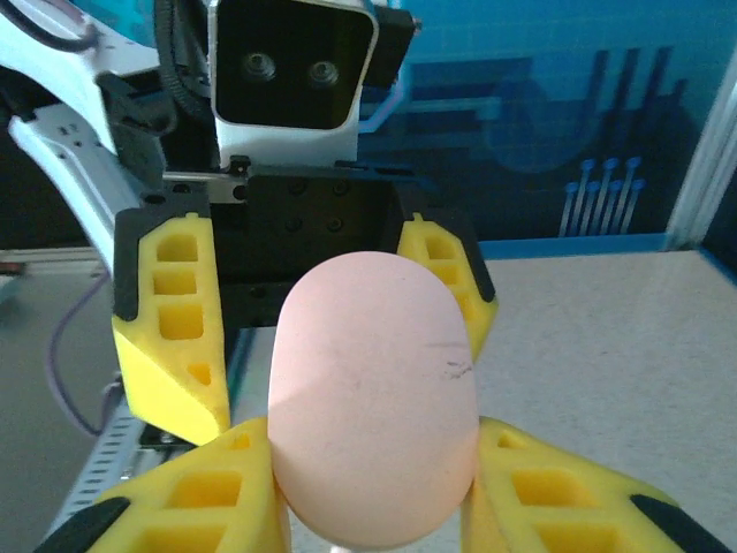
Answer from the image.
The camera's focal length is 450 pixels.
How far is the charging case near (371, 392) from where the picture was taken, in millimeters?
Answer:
85 mm
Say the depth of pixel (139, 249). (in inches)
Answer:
5 in
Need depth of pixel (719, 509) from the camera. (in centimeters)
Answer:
41 cm
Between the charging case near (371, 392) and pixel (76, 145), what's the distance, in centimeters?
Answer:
44 cm
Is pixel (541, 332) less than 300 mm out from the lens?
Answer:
no
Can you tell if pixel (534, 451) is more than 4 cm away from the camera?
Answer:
yes
